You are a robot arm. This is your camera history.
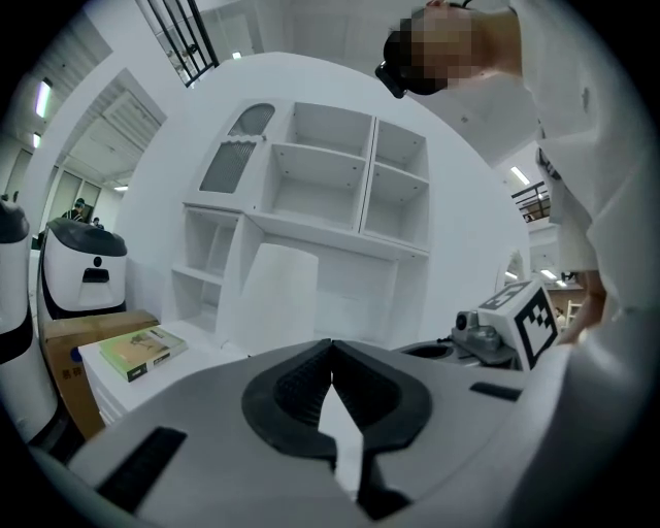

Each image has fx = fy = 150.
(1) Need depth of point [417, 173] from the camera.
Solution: 0.69 m
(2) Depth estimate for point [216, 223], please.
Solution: 0.67 m
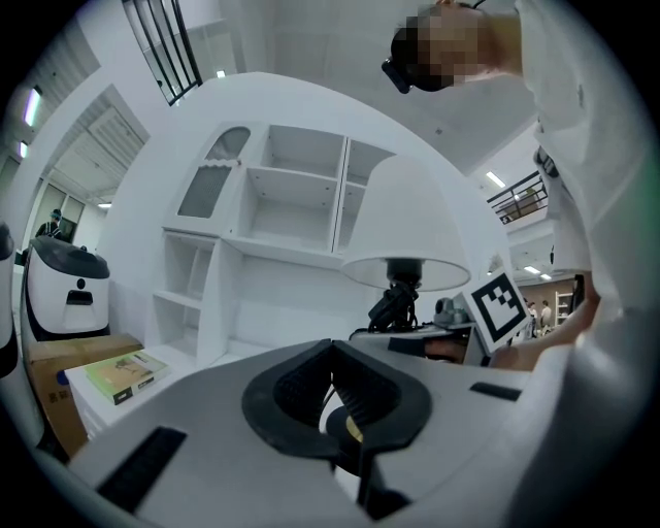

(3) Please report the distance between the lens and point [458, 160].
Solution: 3.33 m
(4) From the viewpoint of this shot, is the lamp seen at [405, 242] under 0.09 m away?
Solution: No
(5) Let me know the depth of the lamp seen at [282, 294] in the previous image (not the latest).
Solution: 0.22 m
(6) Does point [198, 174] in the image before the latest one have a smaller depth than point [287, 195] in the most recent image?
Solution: Yes
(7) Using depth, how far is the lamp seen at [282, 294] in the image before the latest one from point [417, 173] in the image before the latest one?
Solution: 0.88 m
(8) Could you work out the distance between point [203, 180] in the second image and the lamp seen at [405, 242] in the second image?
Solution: 0.79 m
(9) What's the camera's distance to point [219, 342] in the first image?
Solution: 0.46 m
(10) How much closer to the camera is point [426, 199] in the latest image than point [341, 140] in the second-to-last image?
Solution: 0.64 m
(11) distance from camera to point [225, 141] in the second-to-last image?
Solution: 0.51 m
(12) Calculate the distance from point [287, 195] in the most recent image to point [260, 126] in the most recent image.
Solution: 0.41 m
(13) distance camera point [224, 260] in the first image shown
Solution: 0.71 m
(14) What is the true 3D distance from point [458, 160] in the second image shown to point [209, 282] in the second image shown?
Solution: 5.99 m
